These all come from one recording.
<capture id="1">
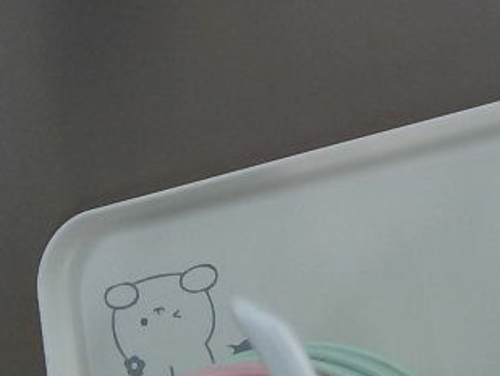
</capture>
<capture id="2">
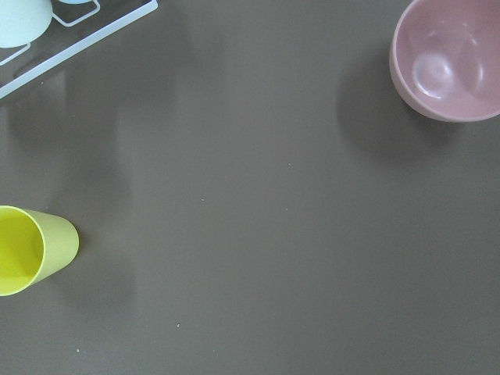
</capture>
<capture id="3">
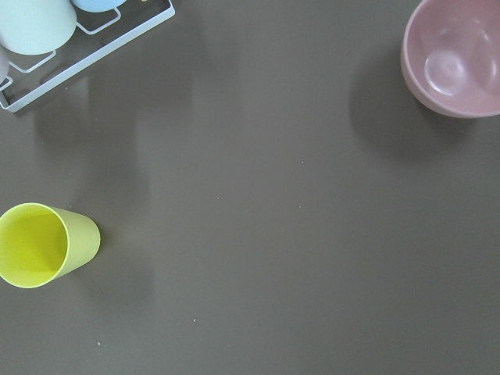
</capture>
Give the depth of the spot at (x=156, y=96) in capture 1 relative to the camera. It's 38.2 cm away.
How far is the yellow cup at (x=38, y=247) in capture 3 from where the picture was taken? It's about 38.7 cm away.
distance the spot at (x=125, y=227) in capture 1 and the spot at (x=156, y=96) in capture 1 It's about 6.8 cm.
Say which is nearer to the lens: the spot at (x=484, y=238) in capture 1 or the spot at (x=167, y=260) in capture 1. The spot at (x=484, y=238) in capture 1, it seems.
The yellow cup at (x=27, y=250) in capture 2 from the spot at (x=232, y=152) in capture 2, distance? I'd say 24.1 cm.
